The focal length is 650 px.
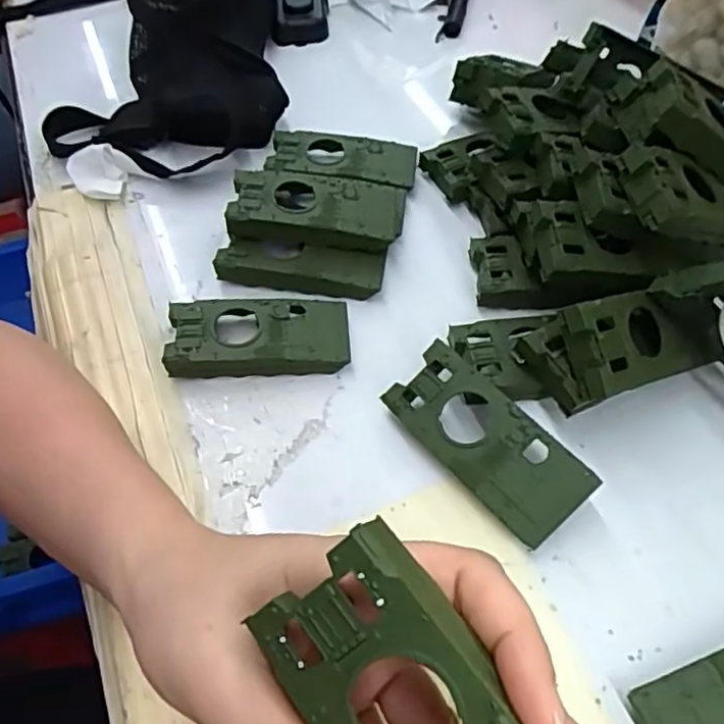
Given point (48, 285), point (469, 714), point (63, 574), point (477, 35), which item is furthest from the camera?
point (477, 35)

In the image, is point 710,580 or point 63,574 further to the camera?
point 63,574

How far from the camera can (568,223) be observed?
362mm

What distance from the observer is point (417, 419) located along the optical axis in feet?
1.112

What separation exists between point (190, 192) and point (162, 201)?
2.2 centimetres

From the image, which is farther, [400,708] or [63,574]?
[63,574]

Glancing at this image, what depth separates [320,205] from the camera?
1.329ft

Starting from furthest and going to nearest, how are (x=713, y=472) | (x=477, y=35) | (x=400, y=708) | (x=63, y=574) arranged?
(x=477, y=35)
(x=63, y=574)
(x=713, y=472)
(x=400, y=708)

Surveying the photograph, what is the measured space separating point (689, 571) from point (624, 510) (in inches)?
1.48

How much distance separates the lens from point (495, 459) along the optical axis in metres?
0.321

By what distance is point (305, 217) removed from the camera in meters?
0.397

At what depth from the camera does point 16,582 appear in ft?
1.468

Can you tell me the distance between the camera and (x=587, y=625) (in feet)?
0.986

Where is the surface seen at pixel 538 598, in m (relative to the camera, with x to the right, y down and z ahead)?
(0.081, 0.109, 0.307)

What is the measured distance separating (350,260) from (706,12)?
0.998 feet

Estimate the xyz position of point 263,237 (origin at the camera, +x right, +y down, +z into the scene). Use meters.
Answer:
(-0.063, -0.079, 0.405)

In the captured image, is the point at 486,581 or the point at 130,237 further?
the point at 130,237

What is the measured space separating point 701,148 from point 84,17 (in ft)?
1.887

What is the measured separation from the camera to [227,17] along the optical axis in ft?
1.569

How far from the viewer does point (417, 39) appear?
59.8cm

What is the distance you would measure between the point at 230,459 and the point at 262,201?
161 mm

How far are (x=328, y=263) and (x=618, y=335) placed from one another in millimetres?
173

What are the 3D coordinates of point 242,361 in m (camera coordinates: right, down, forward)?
(-0.068, 0.000, 0.360)
